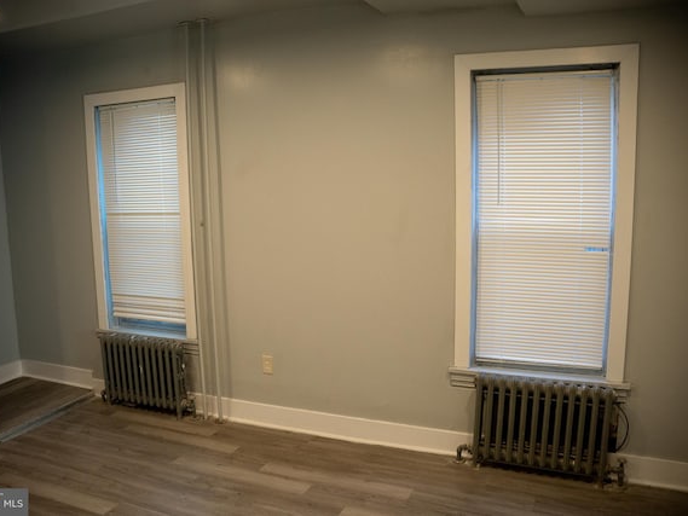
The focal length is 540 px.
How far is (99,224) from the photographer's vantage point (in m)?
3.97

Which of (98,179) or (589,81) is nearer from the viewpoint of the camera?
(589,81)

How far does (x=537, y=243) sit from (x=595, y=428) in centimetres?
100

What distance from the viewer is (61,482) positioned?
2944mm

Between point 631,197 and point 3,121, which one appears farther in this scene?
point 3,121

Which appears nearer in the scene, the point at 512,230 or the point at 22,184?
the point at 512,230

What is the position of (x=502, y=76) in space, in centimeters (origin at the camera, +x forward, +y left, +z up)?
(291, -85, 97)

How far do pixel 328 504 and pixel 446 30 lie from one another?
256 cm

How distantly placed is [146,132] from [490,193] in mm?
2380

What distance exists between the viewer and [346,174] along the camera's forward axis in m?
3.22

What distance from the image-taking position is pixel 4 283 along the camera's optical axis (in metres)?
4.38

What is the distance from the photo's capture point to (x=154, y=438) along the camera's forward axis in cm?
346

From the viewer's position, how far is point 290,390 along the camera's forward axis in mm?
3522

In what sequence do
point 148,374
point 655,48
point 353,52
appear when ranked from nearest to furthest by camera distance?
1. point 655,48
2. point 353,52
3. point 148,374

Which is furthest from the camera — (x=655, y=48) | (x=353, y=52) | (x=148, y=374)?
(x=148, y=374)

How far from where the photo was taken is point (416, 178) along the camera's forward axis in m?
3.07

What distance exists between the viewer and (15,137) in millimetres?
4217

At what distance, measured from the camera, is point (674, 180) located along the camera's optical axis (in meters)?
2.68

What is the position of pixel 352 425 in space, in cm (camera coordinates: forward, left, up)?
(337, -5, -105)

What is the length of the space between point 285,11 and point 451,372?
2.36m

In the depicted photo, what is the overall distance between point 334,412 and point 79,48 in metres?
3.15

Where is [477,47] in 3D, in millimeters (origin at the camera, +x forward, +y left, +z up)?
(2881, -706, 1118)

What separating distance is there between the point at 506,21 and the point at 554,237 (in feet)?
3.81
